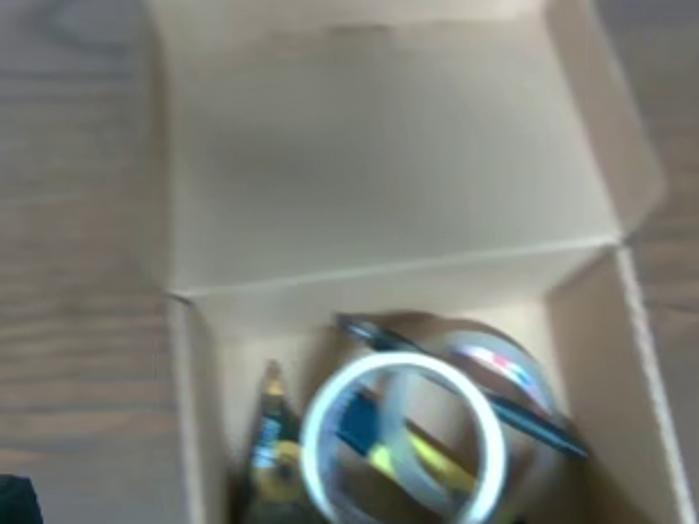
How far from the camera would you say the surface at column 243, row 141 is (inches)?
12.8
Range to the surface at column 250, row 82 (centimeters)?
34.0
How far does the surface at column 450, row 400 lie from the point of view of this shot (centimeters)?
37.6
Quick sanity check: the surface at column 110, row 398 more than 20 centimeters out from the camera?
yep
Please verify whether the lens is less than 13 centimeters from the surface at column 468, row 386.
nope
